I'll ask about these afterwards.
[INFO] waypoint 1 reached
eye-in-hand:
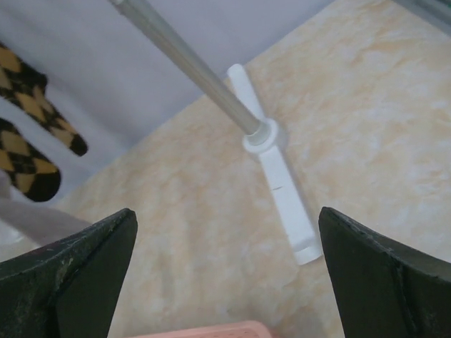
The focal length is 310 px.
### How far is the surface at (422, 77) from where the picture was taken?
13.9 in

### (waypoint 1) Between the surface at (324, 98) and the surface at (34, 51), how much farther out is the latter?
3.5 in

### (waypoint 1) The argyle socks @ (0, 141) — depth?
20.2 in

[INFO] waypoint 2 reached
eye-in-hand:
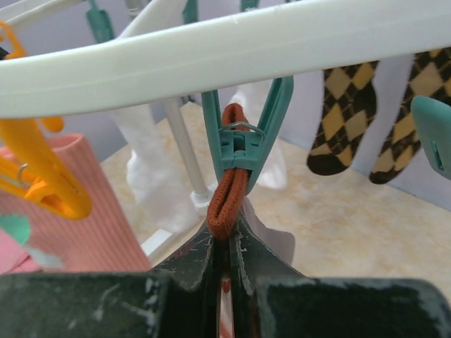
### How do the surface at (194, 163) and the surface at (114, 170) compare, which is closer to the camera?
The surface at (194, 163)

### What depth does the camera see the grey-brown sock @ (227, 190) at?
4.6 in

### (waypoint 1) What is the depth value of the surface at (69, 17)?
19.1 in

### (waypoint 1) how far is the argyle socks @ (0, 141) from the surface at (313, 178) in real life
19.6 in

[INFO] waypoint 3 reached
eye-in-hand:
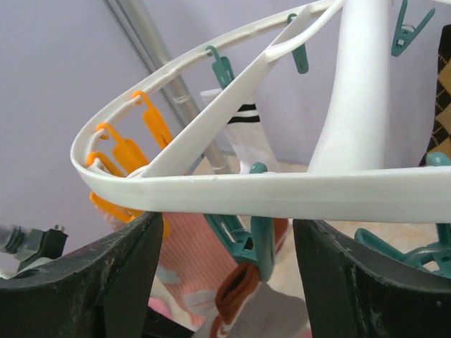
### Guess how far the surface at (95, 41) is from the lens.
26.4 in

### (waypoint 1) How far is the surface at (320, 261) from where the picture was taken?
12.4 in

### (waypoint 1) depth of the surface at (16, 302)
2.7 in

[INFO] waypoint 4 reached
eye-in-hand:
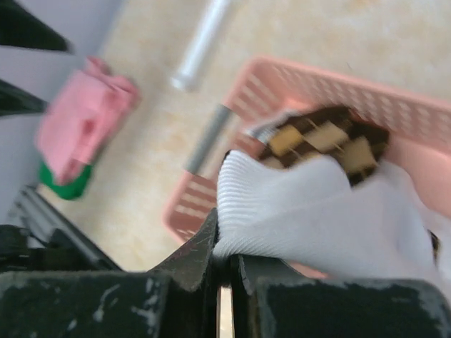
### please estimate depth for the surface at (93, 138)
22.1 in

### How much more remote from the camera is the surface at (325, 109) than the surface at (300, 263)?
8.2 in

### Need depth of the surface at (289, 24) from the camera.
16.4 in

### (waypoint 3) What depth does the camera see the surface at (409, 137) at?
21.7 in

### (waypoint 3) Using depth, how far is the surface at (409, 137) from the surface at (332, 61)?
7.9 in

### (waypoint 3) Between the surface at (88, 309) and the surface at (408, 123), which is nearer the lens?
The surface at (88, 309)

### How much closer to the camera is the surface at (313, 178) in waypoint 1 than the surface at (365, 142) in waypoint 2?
7.9 in

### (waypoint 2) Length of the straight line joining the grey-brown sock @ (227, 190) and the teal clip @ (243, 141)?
0.8 in

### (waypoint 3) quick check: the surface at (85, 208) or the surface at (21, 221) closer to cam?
The surface at (21, 221)

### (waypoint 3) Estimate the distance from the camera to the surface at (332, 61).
21.0 in

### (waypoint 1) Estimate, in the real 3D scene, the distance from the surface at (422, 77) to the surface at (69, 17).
20.0 in

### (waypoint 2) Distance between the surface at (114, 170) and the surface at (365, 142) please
22.3 in

